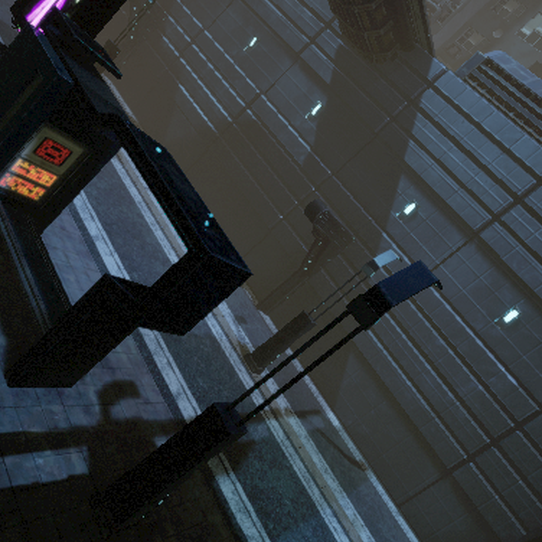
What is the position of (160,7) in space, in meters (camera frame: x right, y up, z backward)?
(-6.02, 14.36, -26.49)

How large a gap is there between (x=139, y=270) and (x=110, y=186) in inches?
171

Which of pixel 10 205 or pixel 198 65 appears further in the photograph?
pixel 198 65

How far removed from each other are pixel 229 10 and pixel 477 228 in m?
17.6

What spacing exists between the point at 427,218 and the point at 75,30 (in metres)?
13.6

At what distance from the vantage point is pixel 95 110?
7.30m

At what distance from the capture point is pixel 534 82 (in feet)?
59.0

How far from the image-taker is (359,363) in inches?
698

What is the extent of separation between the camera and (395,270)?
1779 cm

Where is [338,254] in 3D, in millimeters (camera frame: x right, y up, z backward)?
(2756, 623, -18847)

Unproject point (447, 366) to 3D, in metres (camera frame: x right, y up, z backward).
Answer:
(6.29, -3.44, -16.11)

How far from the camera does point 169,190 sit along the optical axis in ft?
20.5

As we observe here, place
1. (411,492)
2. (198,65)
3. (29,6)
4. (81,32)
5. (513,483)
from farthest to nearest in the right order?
(198,65), (411,492), (513,483), (29,6), (81,32)

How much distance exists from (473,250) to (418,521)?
388 inches

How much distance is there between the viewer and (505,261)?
1613 centimetres

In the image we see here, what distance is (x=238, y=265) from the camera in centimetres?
635

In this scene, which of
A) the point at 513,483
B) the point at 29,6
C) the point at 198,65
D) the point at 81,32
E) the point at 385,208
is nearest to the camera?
the point at 81,32

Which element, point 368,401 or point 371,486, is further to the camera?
point 368,401

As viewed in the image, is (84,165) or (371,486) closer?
(84,165)

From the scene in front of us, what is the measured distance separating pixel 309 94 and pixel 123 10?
1492 centimetres

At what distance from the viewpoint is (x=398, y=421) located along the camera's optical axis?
16.6 meters

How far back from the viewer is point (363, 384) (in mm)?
17474

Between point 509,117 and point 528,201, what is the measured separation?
3.71 meters
